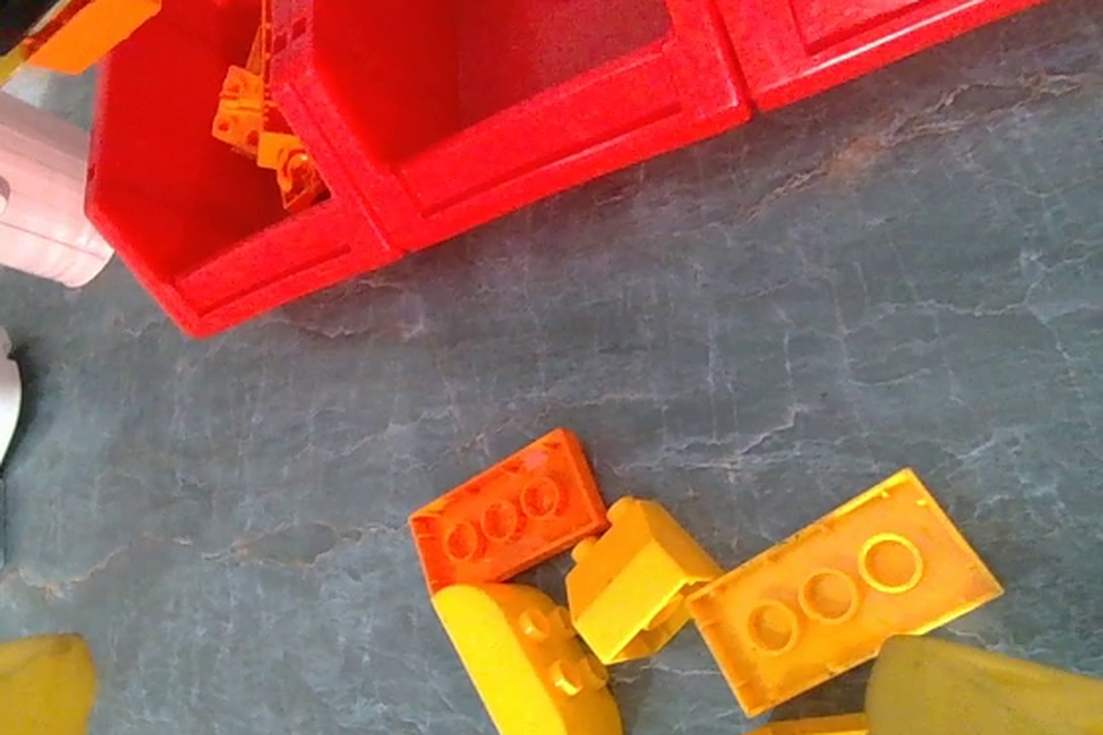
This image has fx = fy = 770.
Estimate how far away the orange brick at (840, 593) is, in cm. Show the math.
Real size ≈ 6.3 cm
Endpoints: (719, 662), (956, 529)
Size in pixels = sqrt((956 - 719)^2 + (662 - 529)^2) = 272 px
Distance from the camera = focal length * real size / size in pixels = 770 * 6.3 / 272 = 17.8 cm
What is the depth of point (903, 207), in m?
0.200
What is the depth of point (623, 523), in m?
0.208
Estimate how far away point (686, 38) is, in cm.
19.3
